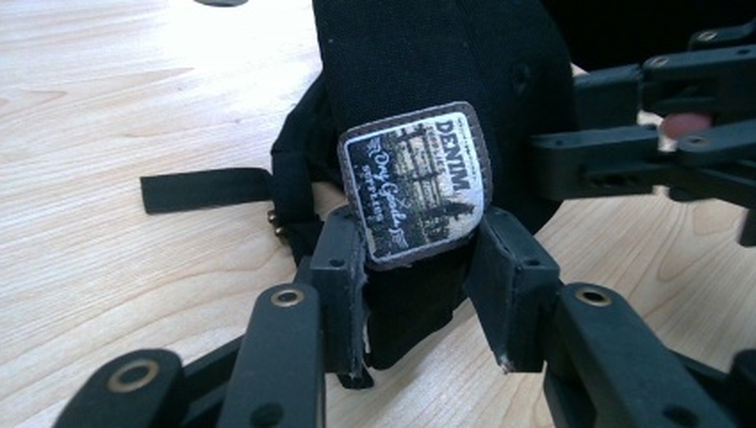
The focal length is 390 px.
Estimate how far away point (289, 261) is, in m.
0.171
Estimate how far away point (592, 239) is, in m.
0.213
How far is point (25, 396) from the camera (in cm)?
12.2
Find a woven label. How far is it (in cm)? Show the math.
Location: (412, 156)
Endpoints: (349, 203), (489, 168)
Apparent size = sqrt((489 - 349)^2 + (203 - 168)^2) = 144 px
True size: about 3.5 cm
Distance = focal length * true size / apparent size = 390 * 3.5 / 144 = 9.5 cm
